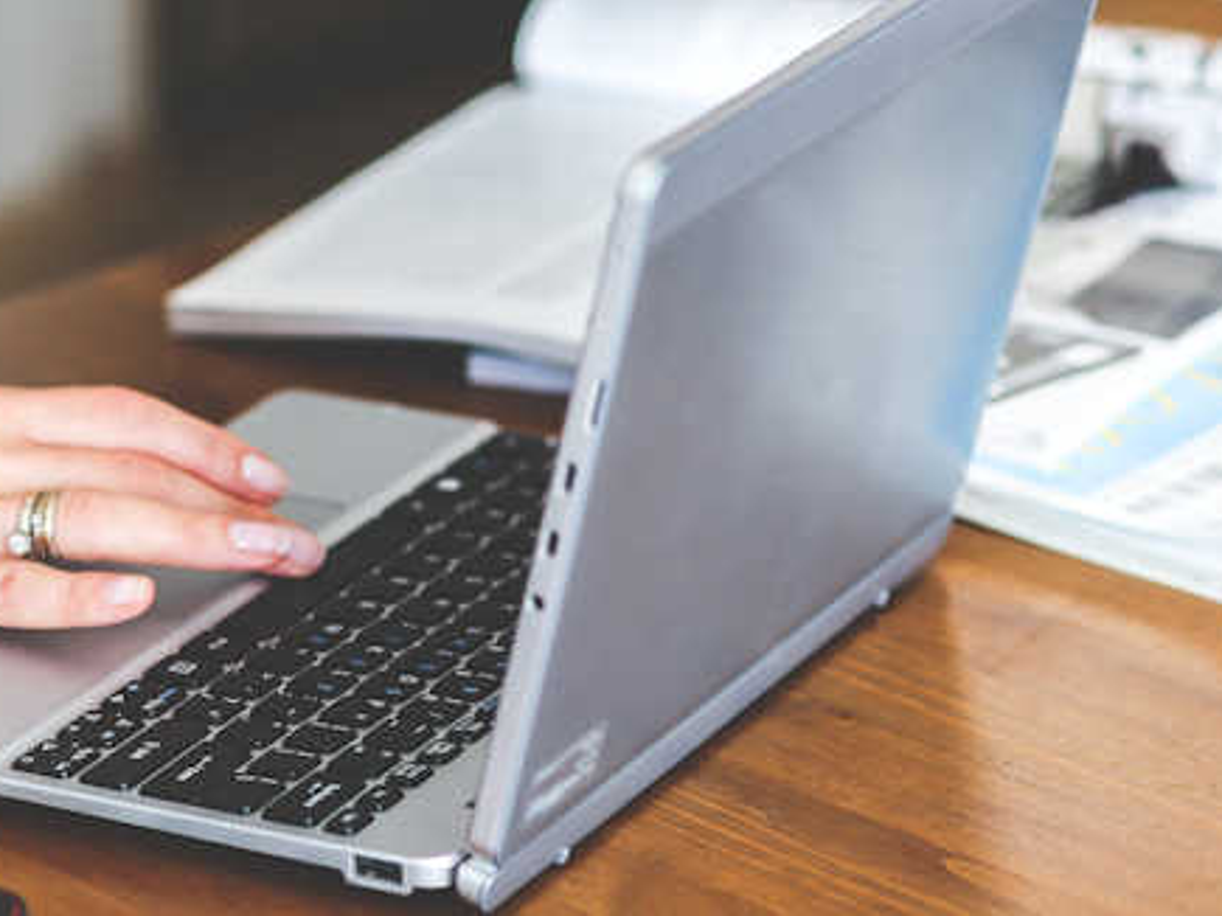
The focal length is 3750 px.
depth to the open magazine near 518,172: 51 in
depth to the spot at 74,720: 37 in
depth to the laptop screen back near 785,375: 34 in
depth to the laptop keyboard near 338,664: 37 in
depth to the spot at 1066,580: 40 in
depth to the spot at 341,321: 46 in
